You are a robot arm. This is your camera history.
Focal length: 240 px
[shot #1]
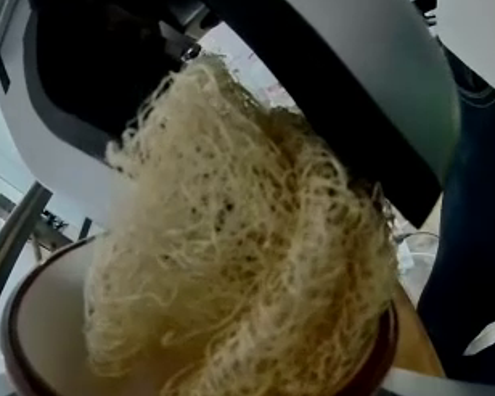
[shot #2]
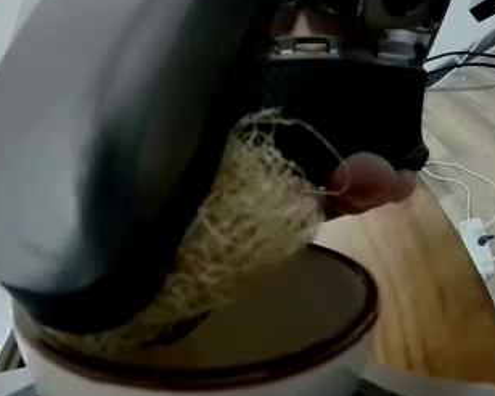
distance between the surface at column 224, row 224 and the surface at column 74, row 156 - 3cm
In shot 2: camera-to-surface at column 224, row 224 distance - 5cm
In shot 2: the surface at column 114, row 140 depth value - 3cm
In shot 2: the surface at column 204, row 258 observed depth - 5cm
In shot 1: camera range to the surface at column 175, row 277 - 5cm
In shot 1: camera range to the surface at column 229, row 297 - 6cm
